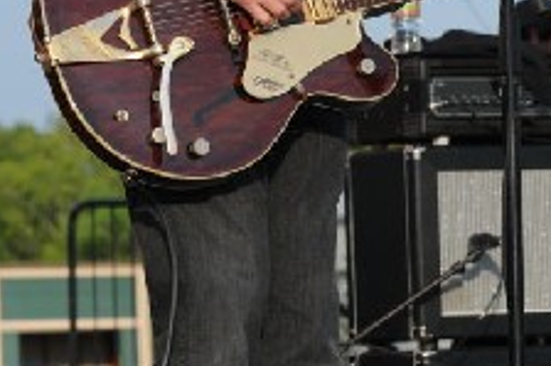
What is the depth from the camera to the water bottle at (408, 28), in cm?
1310.7
